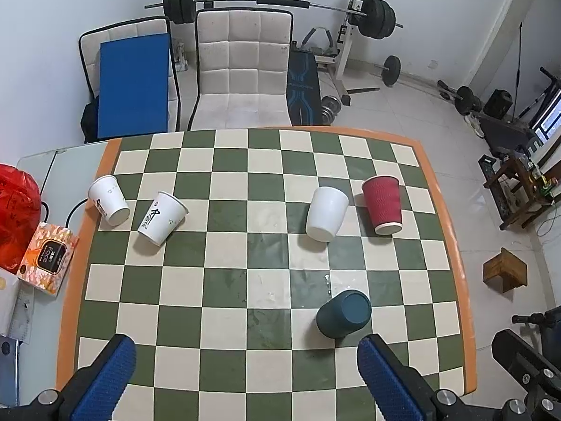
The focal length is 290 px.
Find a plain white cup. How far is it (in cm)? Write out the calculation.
Location: (327, 213)
Opposite edges: (316, 240), (334, 187)
Size in the image = sqrt((334 - 316)^2 + (240 - 187)^2) = 56 px
Actual size ≈ 10.9 cm
Distance from the camera = focal length * actual size / size in the image = 290 * 10.9 / 56 = 56.4 cm
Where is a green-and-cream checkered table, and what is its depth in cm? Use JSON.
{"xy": [450, 235], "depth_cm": 58.3}
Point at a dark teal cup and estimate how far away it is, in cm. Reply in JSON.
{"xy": [343, 314], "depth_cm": 40.6}
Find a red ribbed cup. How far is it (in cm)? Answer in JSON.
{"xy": [382, 206], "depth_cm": 53.7}
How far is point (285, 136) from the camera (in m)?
0.679
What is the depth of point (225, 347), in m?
0.483
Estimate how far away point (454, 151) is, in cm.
174.0
